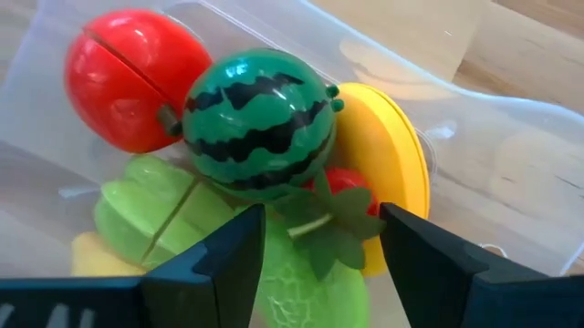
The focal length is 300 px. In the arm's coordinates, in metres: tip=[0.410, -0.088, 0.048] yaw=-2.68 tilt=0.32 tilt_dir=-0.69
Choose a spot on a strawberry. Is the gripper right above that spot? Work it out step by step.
Strawberry: at (346, 186)
Going straight down, the gripper lands at: (323, 213)
Error right in the image ~ 0.009 m
Error up in the image ~ 0.009 m
Image right, in the arm's axes = (cos(yaw), sin(yaw)) = (cos(-2.68), sin(-2.68)) = (-0.895, -0.445)
Image up, in the arm's axes = (-sin(yaw), cos(yaw)) = (0.445, -0.895)
Move = error right * image right + error up * image up = 0.009 * (-0.895, -0.445) + 0.009 * (0.445, -0.895) = (-0.004, -0.012) m
New position = tip + move = (0.410, -0.088) + (-0.004, -0.012) = (0.406, -0.100) m
Length of the move = sqrt((-0.004)**2 + (-0.012)**2) = 0.013 m
Lined up (within 0.02 m)? 0.013 < 0.02, so yes
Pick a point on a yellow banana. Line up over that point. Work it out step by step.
Yellow banana: at (401, 164)
Going straight down, the gripper lands at: (323, 213)
Error right in the image ~ 0.032 m
Error up in the image ~ 0.018 m
Image right, in the arm's axes = (cos(yaw), sin(yaw)) = (cos(-2.68), sin(-2.68)) = (-0.895, -0.445)
Image up, in the arm's axes = (-sin(yaw), cos(yaw)) = (0.445, -0.895)
Move = error right * image right + error up * image up = 0.032 * (-0.895, -0.445) + 0.018 * (0.445, -0.895) = (-0.021, -0.030) m
New position = tip + move = (0.410, -0.088) + (-0.021, -0.030) = (0.389, -0.118) m
Length of the move = sqrt((-0.021)**2 + (-0.030)**2) = 0.037 m
Already lined up (within 0.02 m)? 0.037 >= 0.02, so no
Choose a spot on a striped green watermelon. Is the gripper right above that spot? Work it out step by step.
Striped green watermelon: at (257, 123)
Going straight down, the gripper lands at: (323, 213)
Error right in the image ~ -0.022 m
Error up in the image ~ 0.033 m
Image right, in the arm's axes = (cos(yaw), sin(yaw)) = (cos(-2.68), sin(-2.68)) = (-0.895, -0.445)
Image up, in the arm's axes = (-sin(yaw), cos(yaw)) = (0.445, -0.895)
Move = error right * image right + error up * image up = -0.022 * (-0.895, -0.445) + 0.033 * (0.445, -0.895) = (0.034, -0.020) m
New position = tip + move = (0.410, -0.088) + (0.034, -0.020) = (0.444, -0.108) m
Length of the move = sqrt(0.034**2 + (-0.020)**2) = 0.039 m
Lined up (within 0.02 m)? 0.039 >= 0.02, so no
